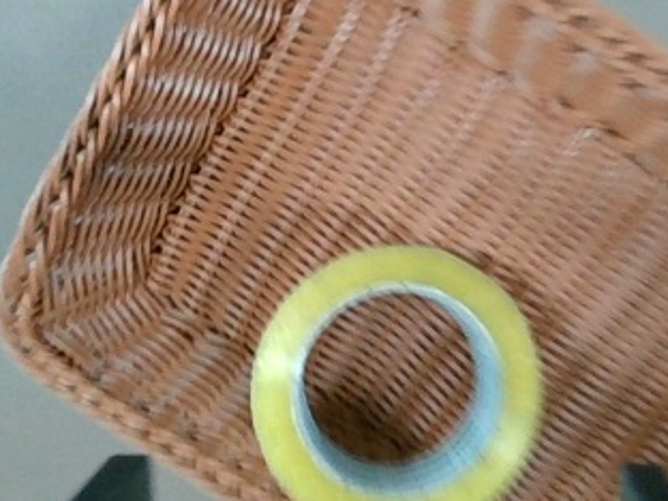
What's the distance from my viewpoint to point 356,26? Measure in cm.
31.4 centimetres
What's the distance from my viewpoint to point 84,461? Measure in cm.
37.5 centimetres
What's the distance from my viewpoint to point 24,71? Measure in cm.
34.3 centimetres
What's the distance from my viewpoint to point 647,249? Measure in cm.
30.9 centimetres
What's the distance from my viewpoint to point 234,322? Measure in cm.
35.0 centimetres
What's the distance from my viewpoint to point 472,61? Measure in cm.
30.8 centimetres
